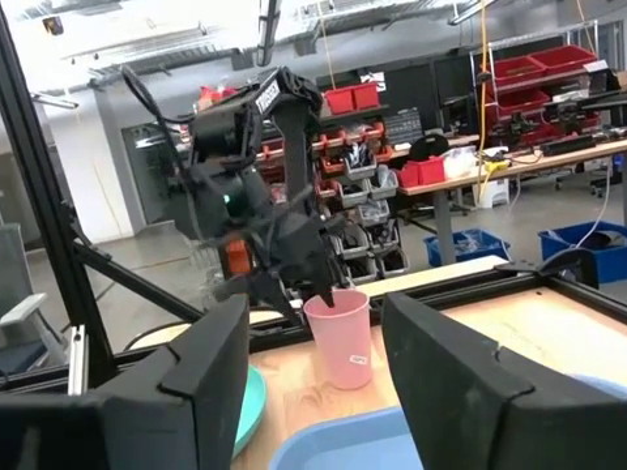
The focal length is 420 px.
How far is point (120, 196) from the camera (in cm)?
481.9
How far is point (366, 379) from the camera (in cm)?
51.5
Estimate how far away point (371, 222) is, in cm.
208.6
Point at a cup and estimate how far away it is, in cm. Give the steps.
Pixel: (340, 324)
Edge pixels: (335, 290), (339, 388)
Span in the image = √((339 - 335)² + (388 - 290)²) = 98 px
True span ≈ 12.0 cm
Depth = focal length · true span / span in the image = 420 · 12.0 / 98 = 51.4 cm
